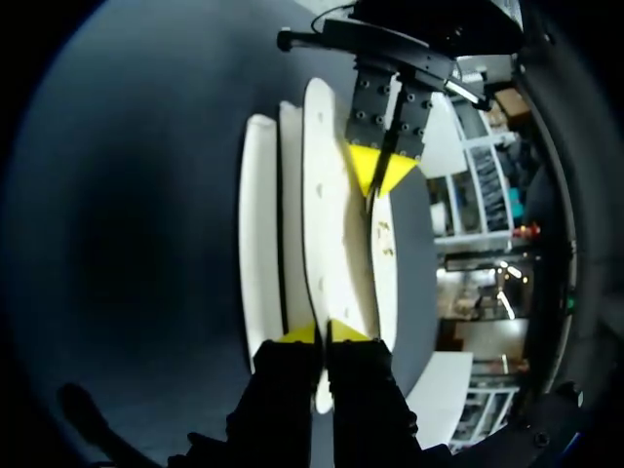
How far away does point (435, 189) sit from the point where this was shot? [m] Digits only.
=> 2.485
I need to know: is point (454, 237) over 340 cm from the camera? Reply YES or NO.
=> NO
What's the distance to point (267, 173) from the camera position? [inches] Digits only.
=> 5.7
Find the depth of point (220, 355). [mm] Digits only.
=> 107
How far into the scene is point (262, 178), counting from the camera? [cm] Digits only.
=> 14.0
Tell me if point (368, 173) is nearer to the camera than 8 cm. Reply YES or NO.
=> NO
